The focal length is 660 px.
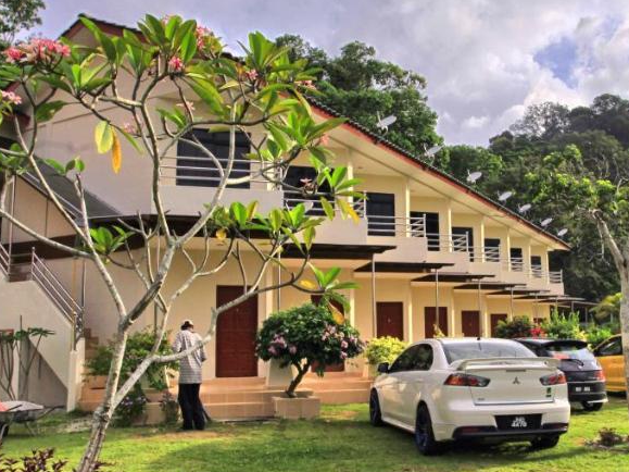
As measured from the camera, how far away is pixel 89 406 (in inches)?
490

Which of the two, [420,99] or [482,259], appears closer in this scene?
[482,259]

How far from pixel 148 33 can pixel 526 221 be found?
995 inches

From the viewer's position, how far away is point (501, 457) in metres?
7.45

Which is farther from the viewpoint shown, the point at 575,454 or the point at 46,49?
the point at 575,454

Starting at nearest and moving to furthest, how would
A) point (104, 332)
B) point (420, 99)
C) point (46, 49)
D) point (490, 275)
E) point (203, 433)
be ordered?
point (46, 49), point (203, 433), point (104, 332), point (490, 275), point (420, 99)

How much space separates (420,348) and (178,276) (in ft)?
25.6

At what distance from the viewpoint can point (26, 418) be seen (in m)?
9.18

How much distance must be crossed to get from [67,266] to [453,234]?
14.1m

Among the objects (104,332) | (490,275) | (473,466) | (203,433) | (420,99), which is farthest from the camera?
(420,99)

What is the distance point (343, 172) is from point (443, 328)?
61.4 ft

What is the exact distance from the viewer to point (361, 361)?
15.5m

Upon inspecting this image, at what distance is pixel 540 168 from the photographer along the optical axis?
9.81 metres

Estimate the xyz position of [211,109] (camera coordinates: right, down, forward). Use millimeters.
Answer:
(-587, -751, 4137)

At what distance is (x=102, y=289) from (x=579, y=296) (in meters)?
36.7

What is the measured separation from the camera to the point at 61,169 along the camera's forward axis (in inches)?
162

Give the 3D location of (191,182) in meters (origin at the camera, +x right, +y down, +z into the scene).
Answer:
(-2.63, -1.17, 15.44)

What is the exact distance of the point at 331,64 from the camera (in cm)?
3559

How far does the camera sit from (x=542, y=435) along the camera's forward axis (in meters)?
7.35

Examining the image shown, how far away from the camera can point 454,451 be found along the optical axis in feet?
26.0

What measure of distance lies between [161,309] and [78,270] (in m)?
11.8

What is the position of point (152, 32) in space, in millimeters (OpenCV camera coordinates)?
(-867, -1127, 3918)

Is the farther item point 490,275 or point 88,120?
point 490,275
